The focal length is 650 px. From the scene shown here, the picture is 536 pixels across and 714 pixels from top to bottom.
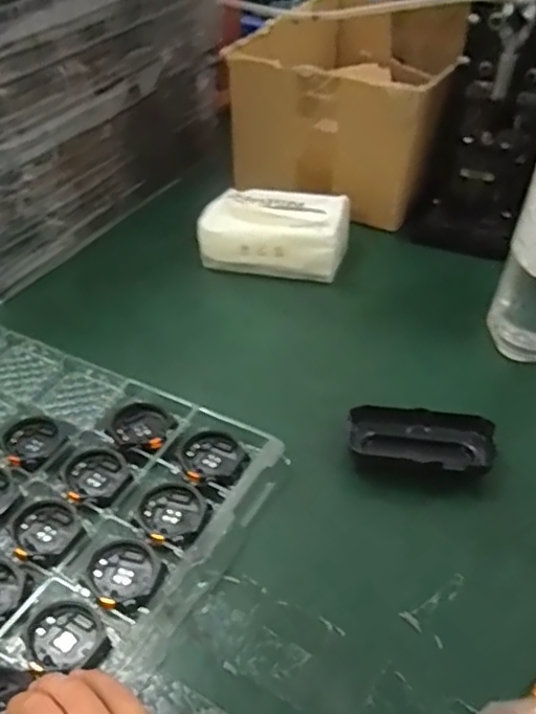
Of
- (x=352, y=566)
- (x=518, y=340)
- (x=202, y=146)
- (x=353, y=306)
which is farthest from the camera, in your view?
(x=202, y=146)

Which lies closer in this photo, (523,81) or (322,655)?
(322,655)

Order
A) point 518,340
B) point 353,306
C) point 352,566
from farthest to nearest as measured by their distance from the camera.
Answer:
point 353,306 → point 518,340 → point 352,566

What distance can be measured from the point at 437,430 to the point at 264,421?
13.9 cm

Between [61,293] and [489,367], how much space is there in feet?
1.412

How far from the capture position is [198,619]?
1.320ft

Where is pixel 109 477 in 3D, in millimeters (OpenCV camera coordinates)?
(-123, 94, 491)

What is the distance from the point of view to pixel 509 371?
1.976 ft

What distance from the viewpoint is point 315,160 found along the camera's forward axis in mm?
751

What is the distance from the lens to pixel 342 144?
2.421 ft

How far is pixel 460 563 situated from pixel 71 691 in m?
0.270

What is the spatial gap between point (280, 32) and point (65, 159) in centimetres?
30.4

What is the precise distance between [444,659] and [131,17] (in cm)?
66.7

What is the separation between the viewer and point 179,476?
480 millimetres

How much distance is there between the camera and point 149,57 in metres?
0.760

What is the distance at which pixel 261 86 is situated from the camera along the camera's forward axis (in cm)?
73.3

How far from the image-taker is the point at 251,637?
1.299 ft

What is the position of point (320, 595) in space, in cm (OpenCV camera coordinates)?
(3.6, 16.1, 42.3)

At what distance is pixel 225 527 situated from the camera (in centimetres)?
43.9

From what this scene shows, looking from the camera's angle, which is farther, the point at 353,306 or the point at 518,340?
the point at 353,306

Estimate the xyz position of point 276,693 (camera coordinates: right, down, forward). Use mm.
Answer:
(6, 202, 367)

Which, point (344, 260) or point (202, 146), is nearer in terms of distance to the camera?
point (344, 260)

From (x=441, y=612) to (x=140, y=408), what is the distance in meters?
0.281
